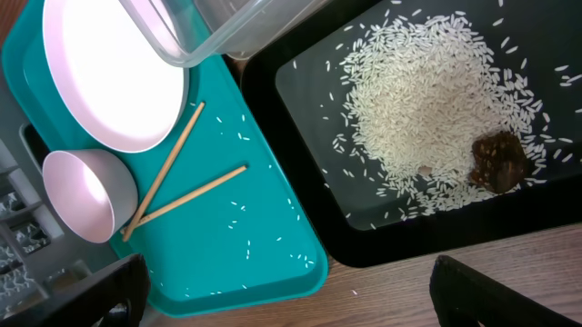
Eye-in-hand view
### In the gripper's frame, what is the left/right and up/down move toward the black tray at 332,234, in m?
right: 0.040 m and down: 0.104 m

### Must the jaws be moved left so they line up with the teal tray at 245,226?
yes

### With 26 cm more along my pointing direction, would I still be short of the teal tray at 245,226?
no

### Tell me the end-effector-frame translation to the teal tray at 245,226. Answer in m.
left: 0.047 m, down: 0.125 m and forward: 0.189 m

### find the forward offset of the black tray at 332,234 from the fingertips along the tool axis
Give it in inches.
5.9 in

